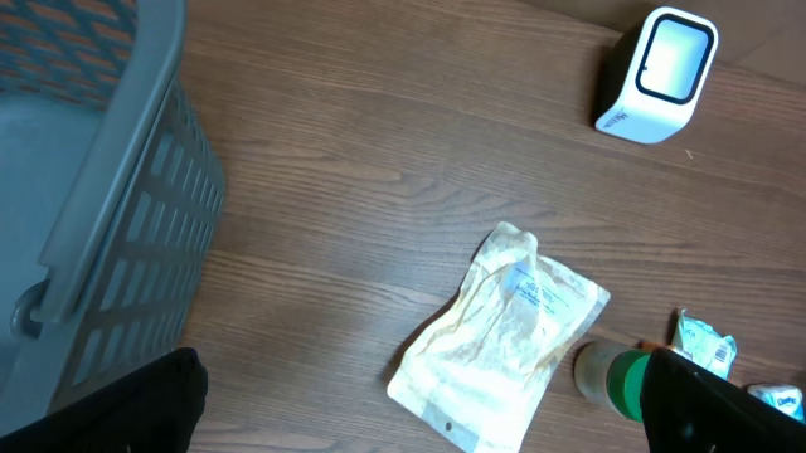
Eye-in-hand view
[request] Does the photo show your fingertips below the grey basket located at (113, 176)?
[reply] Yes.
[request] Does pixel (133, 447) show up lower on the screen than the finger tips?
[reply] Yes.
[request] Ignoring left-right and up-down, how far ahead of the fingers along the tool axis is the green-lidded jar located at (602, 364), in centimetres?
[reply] 23 centimetres.
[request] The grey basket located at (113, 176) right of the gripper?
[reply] No.
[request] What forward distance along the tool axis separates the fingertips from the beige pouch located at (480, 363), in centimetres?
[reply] 24 centimetres.
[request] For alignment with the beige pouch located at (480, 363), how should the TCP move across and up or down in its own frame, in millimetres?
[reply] 77 millimetres to the right and 233 millimetres down.
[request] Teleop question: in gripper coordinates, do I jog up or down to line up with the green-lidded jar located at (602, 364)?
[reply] Down.
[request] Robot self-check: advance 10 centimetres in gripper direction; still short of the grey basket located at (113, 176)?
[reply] No.
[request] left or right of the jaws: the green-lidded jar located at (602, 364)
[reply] Right.
